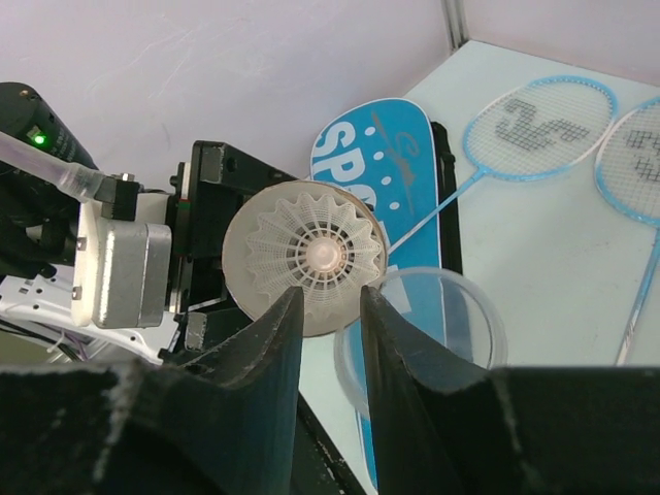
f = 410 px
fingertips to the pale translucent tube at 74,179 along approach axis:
42 mm.
